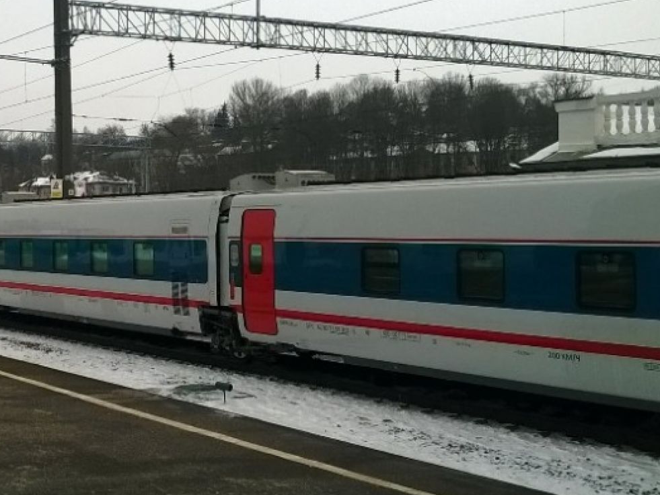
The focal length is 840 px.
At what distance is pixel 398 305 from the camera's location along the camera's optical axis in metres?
10.7

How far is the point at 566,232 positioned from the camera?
29.2 feet

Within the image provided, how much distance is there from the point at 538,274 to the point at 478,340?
3.71ft

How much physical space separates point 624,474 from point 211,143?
1333 inches

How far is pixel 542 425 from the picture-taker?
30.5 feet

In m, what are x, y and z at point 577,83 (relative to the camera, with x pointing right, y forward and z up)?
(11.48, 38.76, 7.60)

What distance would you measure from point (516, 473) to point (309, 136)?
28697 millimetres

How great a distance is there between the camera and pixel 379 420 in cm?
980

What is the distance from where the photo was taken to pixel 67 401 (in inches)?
419

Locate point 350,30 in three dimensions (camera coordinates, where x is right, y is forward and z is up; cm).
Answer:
(60, 2493, 642)

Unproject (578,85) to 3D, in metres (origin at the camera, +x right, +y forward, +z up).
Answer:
(11.64, 39.10, 7.60)

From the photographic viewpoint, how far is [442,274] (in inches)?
402

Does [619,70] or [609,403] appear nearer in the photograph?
[609,403]

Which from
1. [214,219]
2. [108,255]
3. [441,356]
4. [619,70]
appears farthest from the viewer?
[619,70]

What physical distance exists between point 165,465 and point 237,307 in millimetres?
5638

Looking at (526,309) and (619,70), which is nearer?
(526,309)

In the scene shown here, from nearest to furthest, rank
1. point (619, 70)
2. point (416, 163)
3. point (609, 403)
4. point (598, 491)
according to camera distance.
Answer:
point (598, 491) → point (609, 403) → point (619, 70) → point (416, 163)

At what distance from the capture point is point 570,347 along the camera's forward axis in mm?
8823

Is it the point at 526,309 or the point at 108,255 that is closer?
the point at 526,309

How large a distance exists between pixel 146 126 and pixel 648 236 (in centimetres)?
4367

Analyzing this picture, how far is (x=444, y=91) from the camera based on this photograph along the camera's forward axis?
34.7 metres

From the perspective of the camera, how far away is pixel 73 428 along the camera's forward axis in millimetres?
9175

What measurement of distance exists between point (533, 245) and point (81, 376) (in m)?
7.02
